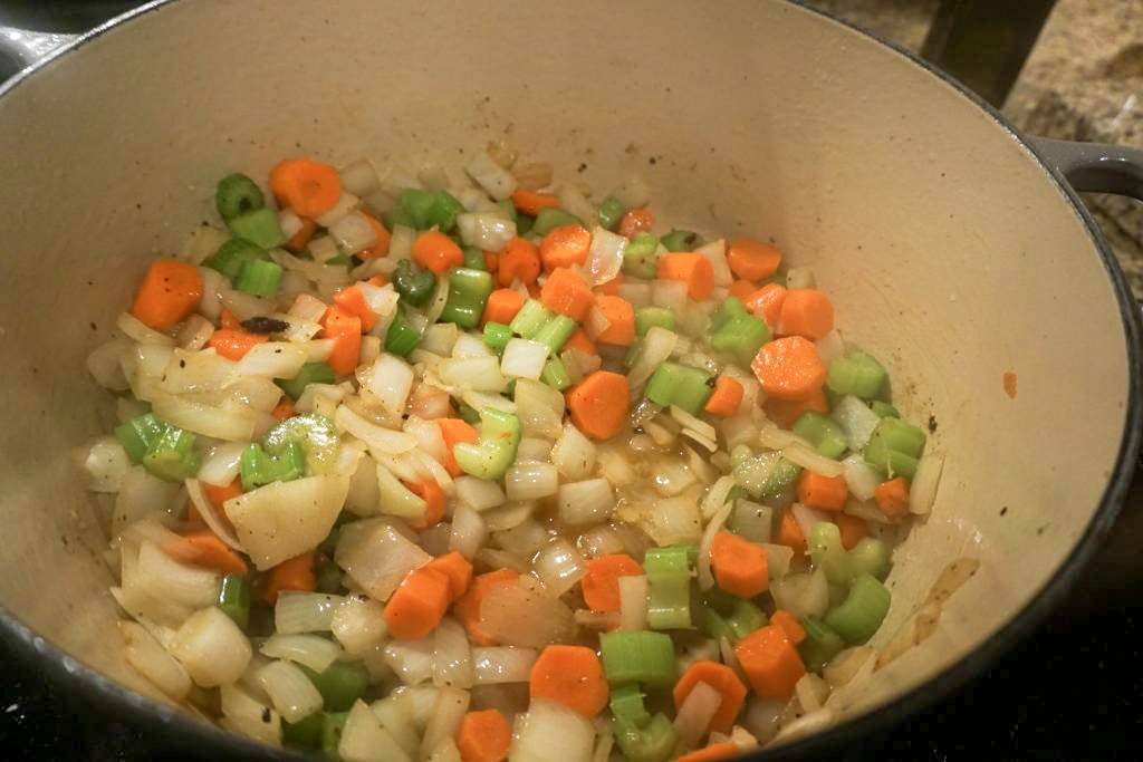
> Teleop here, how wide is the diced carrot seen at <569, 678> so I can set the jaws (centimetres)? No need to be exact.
about 2 centimetres
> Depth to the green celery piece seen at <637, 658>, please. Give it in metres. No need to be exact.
about 0.32 metres
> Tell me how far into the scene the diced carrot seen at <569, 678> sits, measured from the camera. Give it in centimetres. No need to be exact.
about 32 centimetres
